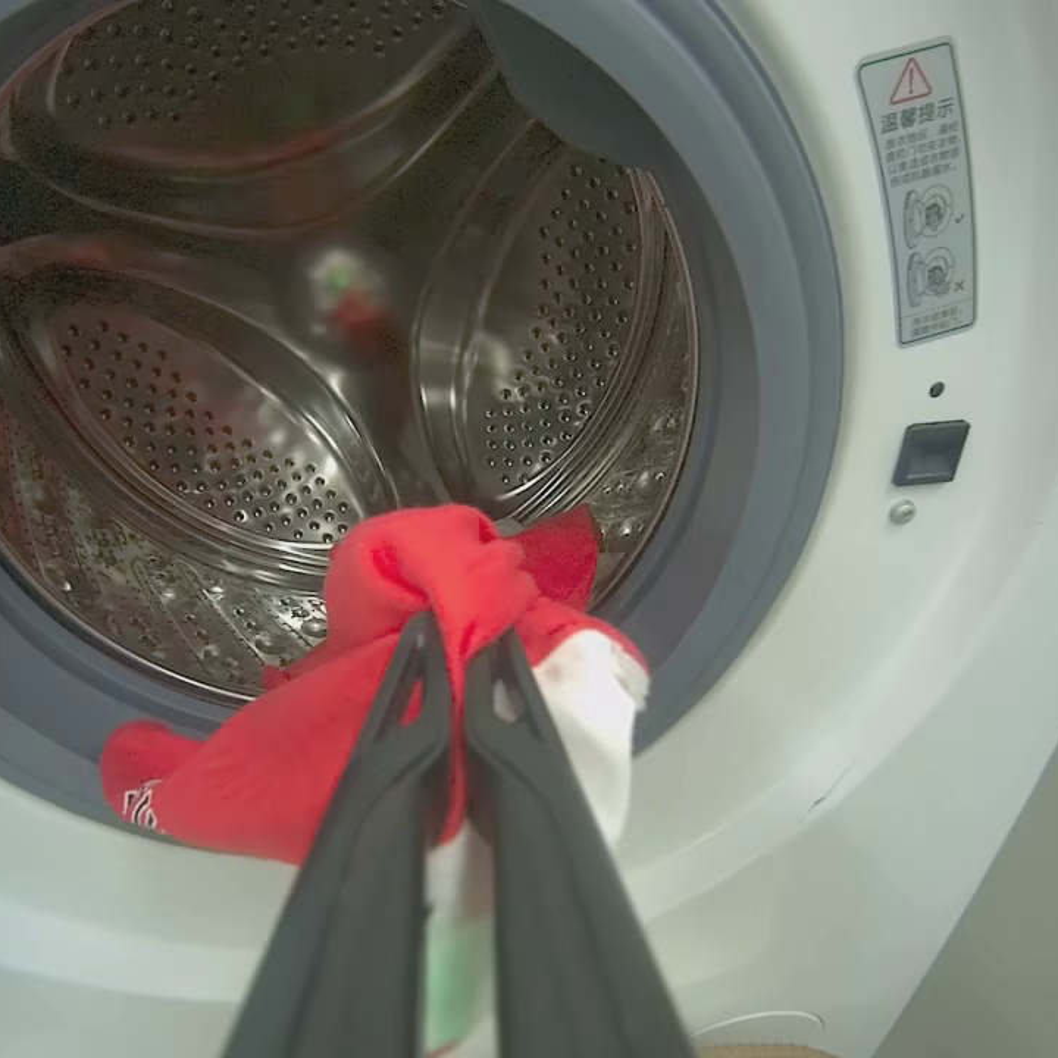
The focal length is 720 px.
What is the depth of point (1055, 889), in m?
0.605
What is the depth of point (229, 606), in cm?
60.9
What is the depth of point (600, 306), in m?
0.558
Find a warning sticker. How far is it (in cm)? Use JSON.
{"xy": [908, 78], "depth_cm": 18.3}
